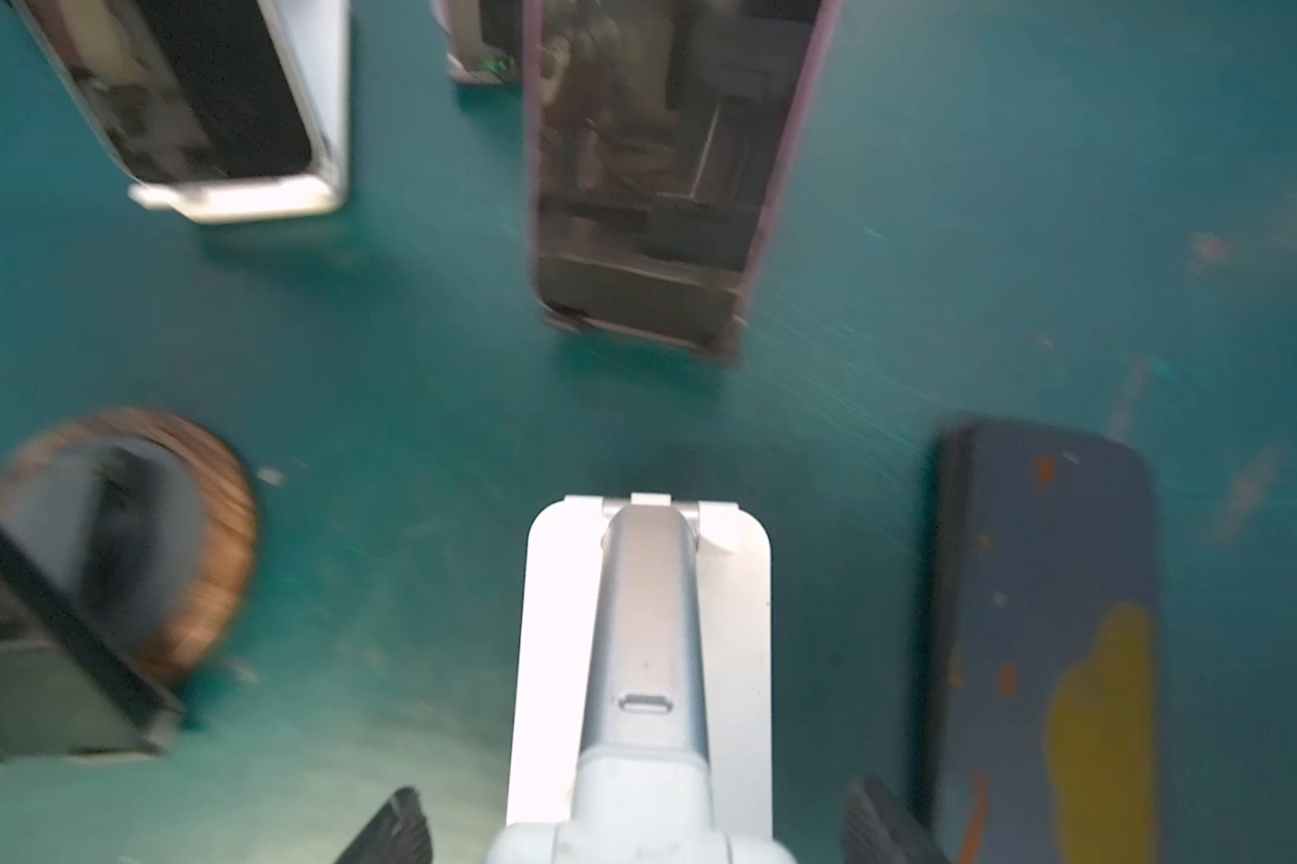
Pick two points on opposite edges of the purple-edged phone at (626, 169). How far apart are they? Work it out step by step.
Actual size ≈ 7.4 cm
Edges: (529, 169), (788, 169)
Apparent size = 788 - 529 = 259 px
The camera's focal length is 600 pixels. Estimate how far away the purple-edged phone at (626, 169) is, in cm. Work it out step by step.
Depth = focal length × actual size / apparent size = 600 × 7.4 / 259 = 17.1 cm
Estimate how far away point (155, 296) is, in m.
0.230
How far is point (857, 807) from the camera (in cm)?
8.9
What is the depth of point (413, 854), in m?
0.090
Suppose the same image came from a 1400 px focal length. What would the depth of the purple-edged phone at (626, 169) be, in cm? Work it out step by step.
Depth = focal length × actual size / apparent size = 1400 × 7.4 / 259 = 40.0 cm
